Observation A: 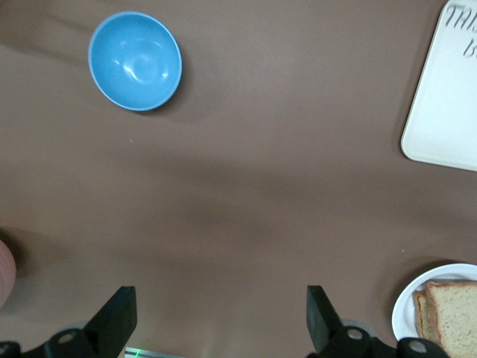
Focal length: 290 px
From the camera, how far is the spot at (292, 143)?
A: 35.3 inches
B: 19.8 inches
B
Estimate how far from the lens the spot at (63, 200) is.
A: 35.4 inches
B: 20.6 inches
B
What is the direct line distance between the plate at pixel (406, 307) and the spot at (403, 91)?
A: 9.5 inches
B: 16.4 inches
B
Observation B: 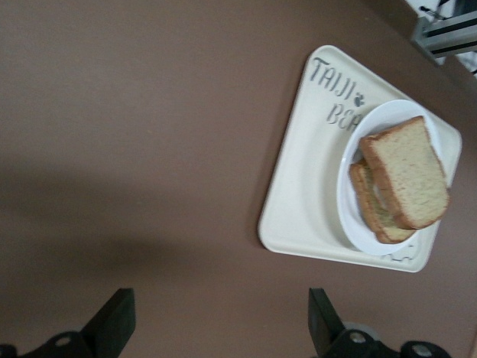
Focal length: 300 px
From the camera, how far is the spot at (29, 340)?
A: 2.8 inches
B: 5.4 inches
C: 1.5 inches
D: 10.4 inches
D
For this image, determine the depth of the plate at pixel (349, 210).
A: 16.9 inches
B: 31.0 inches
A
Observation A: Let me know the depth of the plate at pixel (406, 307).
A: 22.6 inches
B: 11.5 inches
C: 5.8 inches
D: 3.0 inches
A
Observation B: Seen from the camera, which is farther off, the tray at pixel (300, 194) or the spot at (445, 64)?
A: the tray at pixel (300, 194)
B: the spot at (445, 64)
B
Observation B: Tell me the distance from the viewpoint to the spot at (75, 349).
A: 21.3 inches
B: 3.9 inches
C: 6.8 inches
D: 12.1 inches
B
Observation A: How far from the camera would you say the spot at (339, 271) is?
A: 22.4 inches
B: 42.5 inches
A
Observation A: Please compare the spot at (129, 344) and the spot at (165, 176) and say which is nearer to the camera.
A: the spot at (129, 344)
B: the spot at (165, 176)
B
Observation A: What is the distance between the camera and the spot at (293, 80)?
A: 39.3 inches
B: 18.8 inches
B
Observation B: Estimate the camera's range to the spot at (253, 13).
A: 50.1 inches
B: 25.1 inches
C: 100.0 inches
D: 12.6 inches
D
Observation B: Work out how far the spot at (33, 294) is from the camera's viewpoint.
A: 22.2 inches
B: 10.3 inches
B
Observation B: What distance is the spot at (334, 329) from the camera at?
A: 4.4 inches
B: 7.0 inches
A
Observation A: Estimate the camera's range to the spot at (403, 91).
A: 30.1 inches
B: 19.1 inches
B
